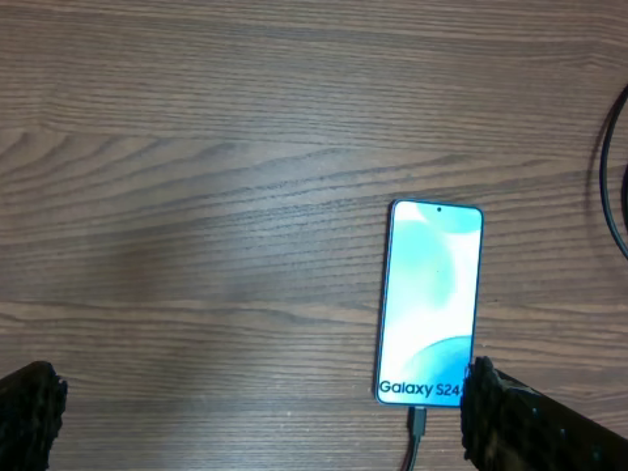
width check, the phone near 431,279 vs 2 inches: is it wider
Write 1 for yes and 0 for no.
1
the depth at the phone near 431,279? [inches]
13.0
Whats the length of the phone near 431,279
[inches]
6.2
